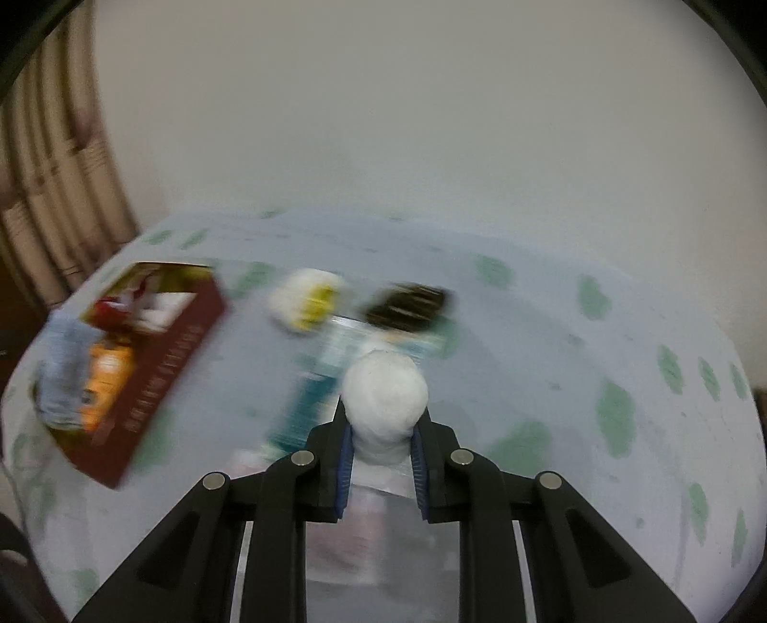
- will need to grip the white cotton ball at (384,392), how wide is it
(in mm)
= 28
